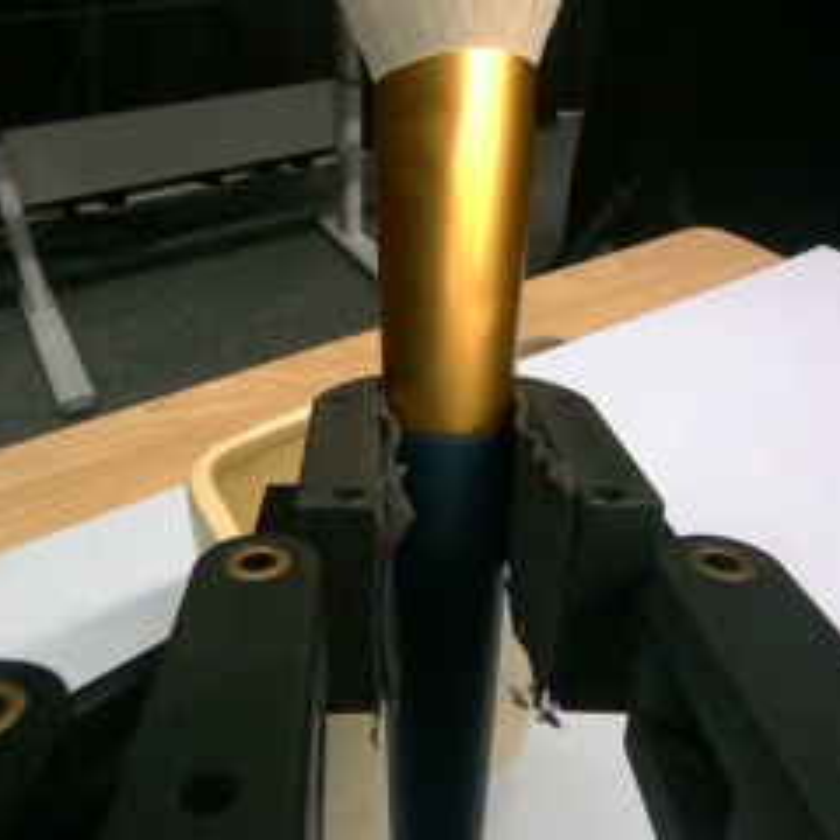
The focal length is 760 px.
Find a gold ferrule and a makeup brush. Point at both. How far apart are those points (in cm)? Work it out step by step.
Gold ferrule: pixel (453, 103), depth ~ 8.2 cm
Makeup brush: pixel (449, 47), depth ~ 8.3 cm
Difference in the image plane ~ 0.6 cm
Depth difference = 8.3 - 8.2 = 0.1 cm
Distance = sqrt(difference in the image plane**2 + depth difference**2) = sqrt(0.6**2 + 0.1**2) = 0.6 cm
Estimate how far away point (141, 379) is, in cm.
148.3
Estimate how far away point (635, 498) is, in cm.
7.3
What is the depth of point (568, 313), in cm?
51.5
